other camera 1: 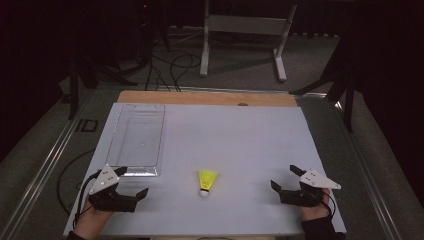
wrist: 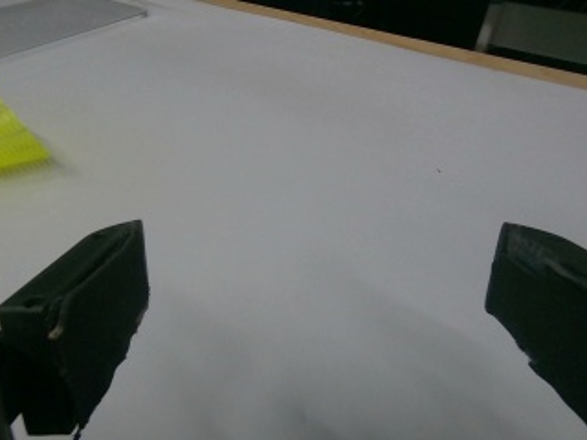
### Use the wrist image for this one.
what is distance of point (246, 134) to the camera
Maybe 26.7 cm.

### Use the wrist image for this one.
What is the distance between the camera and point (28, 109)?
28.3 cm or so.

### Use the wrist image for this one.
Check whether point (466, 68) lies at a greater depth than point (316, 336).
Yes

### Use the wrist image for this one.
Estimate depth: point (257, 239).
19.7 cm from the camera.

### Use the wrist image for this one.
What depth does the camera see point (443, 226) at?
It's about 20.9 cm away.

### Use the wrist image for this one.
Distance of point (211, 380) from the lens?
I'd say 14.5 cm.

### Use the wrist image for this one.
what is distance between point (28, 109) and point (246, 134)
16.6 cm

